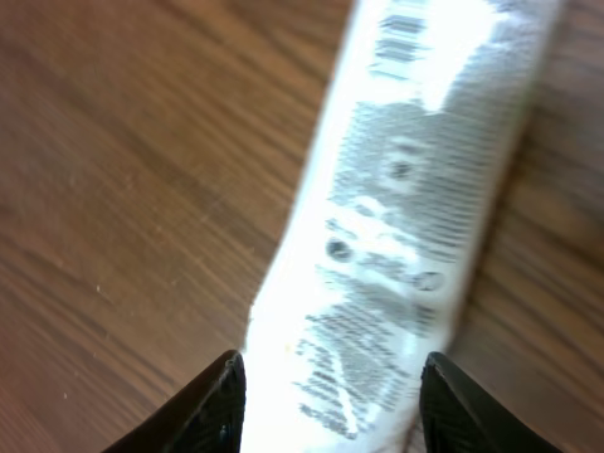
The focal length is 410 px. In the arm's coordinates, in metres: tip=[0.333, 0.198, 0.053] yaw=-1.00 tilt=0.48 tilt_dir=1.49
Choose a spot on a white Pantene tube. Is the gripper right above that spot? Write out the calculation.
White Pantene tube: at (355, 308)
Where the gripper would land: (372, 323)
Error right in the image ≈ -0.005 m
Error up in the image ≈ 0.005 m
Image right, in the arm's axes = (cos(yaw), sin(yaw)) = (cos(-1.00), sin(-1.00)) = (0.540, -0.841)
Image up, in the arm's axes = (-sin(yaw), cos(yaw)) = (0.841, 0.540)
Move = error right × image right + error up × image up = -0.005 × (0.540, -0.841) + 0.005 × (0.841, 0.540) = (0.002, 0.007) m
Goal = tip + move = (0.333, 0.198) + (0.002, 0.007) = (0.335, 0.205) m
Length of the move = √(0.002² + 0.007²) = 0.007 m
Lined up (within 0.02 m)? 0.007 < 0.02, so yes
